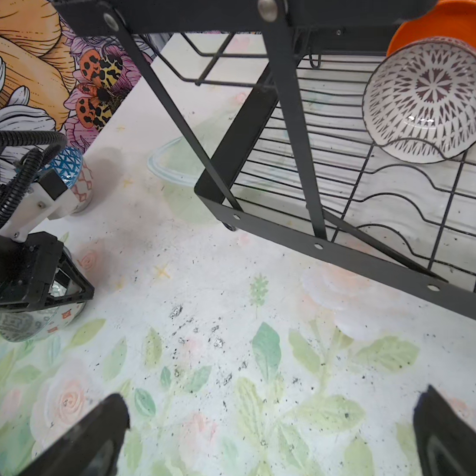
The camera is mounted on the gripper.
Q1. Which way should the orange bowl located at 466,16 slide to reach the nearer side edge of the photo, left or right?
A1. right

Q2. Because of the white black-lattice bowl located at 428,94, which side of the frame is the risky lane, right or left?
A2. right

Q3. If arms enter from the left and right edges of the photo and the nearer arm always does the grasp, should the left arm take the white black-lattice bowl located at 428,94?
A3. no

